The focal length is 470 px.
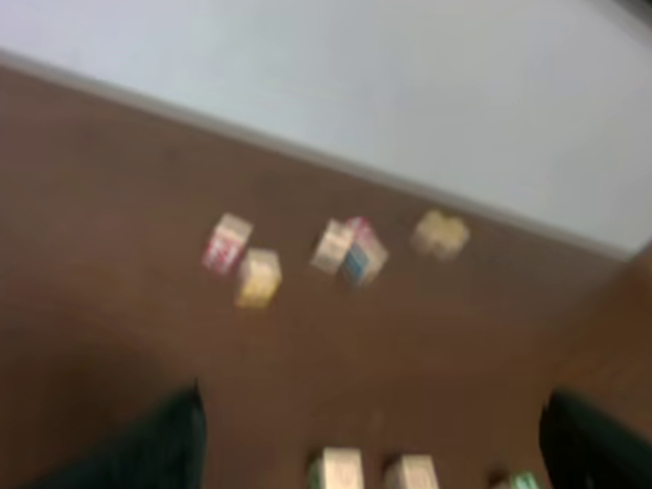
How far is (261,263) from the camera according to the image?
44.0 cm

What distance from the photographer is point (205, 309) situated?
1.377 feet

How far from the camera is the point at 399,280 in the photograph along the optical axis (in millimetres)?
562

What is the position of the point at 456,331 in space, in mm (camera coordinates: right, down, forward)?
(155, 104, 539)

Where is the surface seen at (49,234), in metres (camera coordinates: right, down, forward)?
(-0.227, -0.008, 0.409)

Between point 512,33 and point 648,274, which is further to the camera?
point 648,274

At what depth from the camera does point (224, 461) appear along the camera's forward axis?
33.7 cm

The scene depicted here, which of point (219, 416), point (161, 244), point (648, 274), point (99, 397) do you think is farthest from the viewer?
point (648, 274)

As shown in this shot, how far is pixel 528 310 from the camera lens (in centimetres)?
64.0

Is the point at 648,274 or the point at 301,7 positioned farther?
the point at 648,274

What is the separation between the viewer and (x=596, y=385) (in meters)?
0.587

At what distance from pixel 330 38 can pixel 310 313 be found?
1.085 feet

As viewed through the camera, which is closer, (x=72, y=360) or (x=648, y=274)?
(x=72, y=360)

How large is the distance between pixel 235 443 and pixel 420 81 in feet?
1.614

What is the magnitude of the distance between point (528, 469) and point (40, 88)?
0.643 m

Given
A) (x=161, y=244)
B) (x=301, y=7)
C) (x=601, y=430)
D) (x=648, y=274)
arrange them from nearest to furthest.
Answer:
(x=601, y=430), (x=161, y=244), (x=301, y=7), (x=648, y=274)

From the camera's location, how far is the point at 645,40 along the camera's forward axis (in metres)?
0.611

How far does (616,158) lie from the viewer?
0.763 m

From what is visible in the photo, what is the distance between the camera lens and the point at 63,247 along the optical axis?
405mm

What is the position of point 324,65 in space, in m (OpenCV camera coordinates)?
(-0.001, -0.223, 0.584)

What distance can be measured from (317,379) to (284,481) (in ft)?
0.305

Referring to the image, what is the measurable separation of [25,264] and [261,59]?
34.1 cm

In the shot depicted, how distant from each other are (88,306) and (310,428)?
0.648 feet
